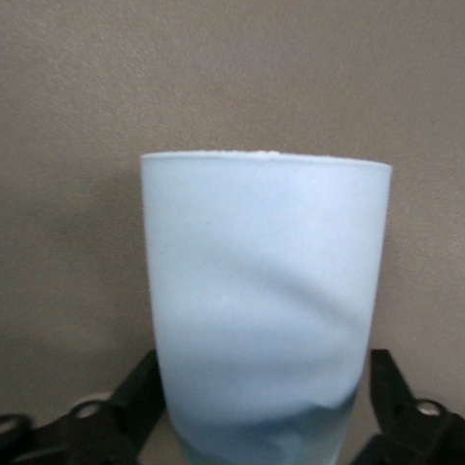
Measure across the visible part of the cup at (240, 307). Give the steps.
Physical size ≈ 6.6 cm
Opposite edges: (153, 307), (373, 307)
Size in pixels = 373 - 153 = 220 px
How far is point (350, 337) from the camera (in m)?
0.110
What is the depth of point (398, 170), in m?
0.177
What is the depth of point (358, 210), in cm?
9.9
